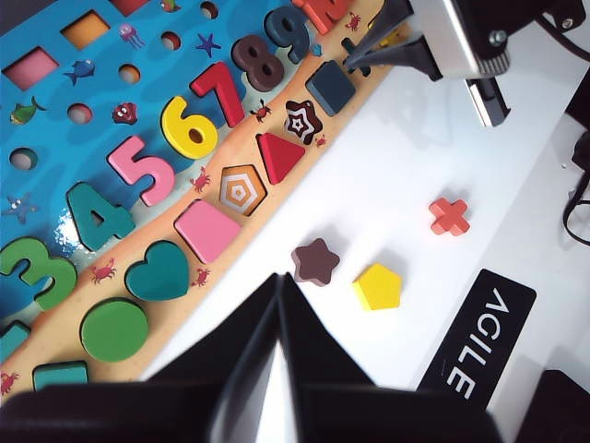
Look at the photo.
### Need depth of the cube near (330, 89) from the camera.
Looks like 12.8 inches.

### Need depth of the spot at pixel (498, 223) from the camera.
Looks like 14.7 inches.

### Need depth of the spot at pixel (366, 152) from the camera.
Looks like 13.5 inches.

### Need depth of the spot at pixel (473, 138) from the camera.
Looks like 15.1 inches.

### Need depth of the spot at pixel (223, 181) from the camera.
Looks like 11.2 inches.

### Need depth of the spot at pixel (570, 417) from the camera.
Looks like 14.5 inches.

